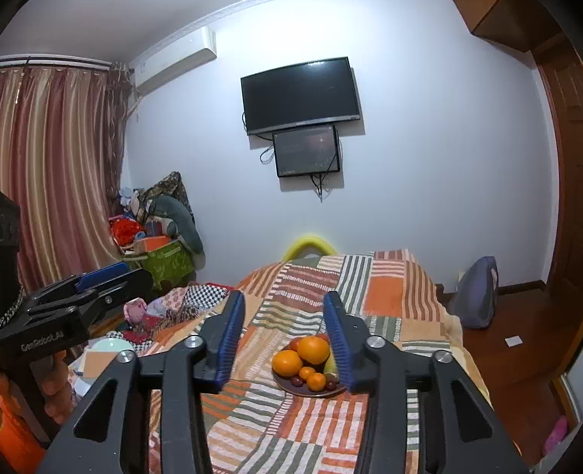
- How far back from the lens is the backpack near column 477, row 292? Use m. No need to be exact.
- About 1.06 m from the camera.
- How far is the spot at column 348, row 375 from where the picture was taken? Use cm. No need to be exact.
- Around 7 cm.
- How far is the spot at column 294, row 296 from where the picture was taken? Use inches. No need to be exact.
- I'd estimate 28 in.
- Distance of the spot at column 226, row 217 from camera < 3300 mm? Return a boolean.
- True
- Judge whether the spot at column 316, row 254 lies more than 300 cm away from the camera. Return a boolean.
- False
